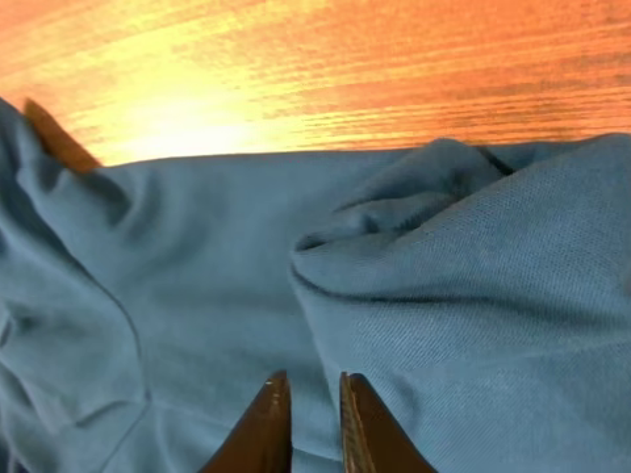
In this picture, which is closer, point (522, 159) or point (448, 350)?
point (448, 350)

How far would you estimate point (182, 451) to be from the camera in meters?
0.264

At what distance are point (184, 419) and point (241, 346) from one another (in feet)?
0.213

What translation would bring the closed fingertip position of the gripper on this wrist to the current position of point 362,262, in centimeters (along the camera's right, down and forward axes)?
(1.7, -2.4, 8.1)

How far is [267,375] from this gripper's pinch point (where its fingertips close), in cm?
15.0

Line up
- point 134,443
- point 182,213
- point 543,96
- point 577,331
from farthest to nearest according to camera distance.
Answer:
point 134,443 > point 182,213 > point 543,96 > point 577,331

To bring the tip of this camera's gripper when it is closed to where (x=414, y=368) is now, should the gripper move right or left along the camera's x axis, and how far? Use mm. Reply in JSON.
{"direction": "right", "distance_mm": 38}

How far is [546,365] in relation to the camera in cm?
16.0

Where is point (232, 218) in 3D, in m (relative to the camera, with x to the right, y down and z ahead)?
(-0.048, -0.010, 0.247)

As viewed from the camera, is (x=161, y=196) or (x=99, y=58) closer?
(x=161, y=196)

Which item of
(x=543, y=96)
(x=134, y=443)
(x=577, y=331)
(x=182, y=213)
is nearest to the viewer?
(x=577, y=331)

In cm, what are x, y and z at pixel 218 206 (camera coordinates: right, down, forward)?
(-5.6, -1.7, 24.9)

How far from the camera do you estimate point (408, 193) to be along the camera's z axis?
0.196m

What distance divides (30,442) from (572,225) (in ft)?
1.235

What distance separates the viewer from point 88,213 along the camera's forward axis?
26.4 cm

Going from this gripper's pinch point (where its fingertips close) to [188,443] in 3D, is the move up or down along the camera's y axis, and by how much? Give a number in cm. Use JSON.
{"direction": "down", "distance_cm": 9.2}

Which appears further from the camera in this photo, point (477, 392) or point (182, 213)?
point (182, 213)

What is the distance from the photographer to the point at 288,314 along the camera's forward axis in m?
0.232

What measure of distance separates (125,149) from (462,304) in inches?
9.16

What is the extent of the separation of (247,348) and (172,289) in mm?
62

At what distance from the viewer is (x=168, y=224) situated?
25.9cm

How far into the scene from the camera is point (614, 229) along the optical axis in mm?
145

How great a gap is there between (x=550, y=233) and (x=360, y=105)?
0.111m

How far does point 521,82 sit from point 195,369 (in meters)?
0.233

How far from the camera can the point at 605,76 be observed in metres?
0.172

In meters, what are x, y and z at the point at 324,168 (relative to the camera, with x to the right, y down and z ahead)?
(0.005, -0.035, 0.223)

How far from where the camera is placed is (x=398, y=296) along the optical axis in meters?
0.174
